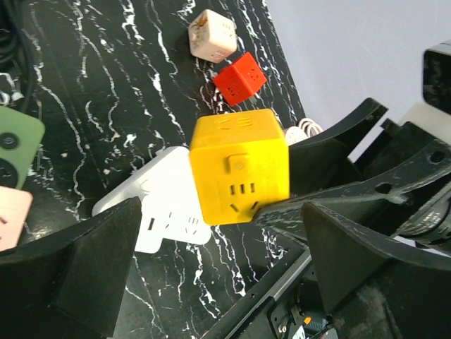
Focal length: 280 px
Before grasping the green power strip, should you move the gripper right? Return a boolean. False
Moving forward 30 cm along where it's aimed, does the hand stay short of the green power strip? Return a boolean. False
How far would the fingers have to move in a straight line to touch the white adapter at pixel (163, 183)? Round it. 20 cm
